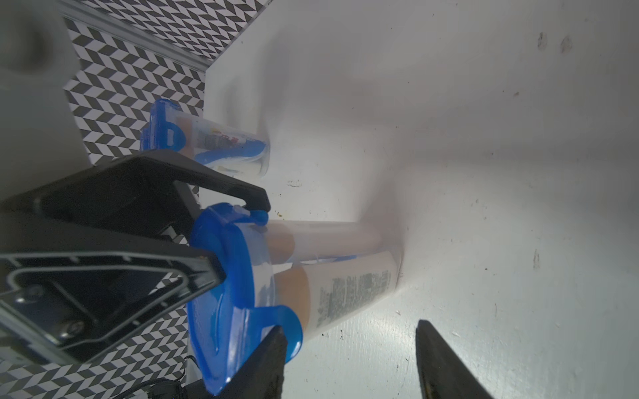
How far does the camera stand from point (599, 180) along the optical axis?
11.9 centimetres

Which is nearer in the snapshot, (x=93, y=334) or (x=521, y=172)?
(x=93, y=334)

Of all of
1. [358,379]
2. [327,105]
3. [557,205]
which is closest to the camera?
[557,205]

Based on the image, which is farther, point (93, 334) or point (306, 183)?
point (306, 183)

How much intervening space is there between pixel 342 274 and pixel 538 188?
0.132m

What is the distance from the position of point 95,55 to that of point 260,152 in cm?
54.1

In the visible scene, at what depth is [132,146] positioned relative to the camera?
0.598 metres

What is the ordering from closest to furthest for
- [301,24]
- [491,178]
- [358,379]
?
1. [491,178]
2. [358,379]
3. [301,24]

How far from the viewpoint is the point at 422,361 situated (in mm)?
81

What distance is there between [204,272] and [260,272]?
0.026 metres

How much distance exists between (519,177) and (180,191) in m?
0.225

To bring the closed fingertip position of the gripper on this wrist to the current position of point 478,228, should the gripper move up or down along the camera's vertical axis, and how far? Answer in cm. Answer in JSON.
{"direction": "up", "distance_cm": 3.8}

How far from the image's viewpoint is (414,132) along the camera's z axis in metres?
0.193

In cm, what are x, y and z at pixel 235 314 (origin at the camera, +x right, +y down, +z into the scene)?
(-4.8, 4.7, 10.5)

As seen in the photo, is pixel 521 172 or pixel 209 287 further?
pixel 521 172

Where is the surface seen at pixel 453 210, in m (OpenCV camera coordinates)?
(0.087, 0.001, 0.169)

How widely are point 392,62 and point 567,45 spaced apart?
0.122 m

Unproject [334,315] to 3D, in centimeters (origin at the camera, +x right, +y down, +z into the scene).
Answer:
(-0.1, 6.4, 14.4)

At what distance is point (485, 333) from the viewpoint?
15.2 centimetres

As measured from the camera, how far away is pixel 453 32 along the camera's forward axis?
0.174 m

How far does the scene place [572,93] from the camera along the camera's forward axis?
0.419 ft

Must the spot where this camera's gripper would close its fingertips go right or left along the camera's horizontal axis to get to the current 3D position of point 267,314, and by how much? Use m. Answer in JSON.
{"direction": "left", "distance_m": 0.034}

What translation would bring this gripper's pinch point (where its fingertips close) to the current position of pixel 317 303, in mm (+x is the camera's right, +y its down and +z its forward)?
(-12, 2, 37)

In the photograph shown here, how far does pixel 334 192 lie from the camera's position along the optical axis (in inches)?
10.07

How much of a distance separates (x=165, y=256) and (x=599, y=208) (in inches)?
8.59

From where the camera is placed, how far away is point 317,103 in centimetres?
28.5

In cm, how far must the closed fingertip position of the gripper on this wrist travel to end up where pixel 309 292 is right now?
3.9
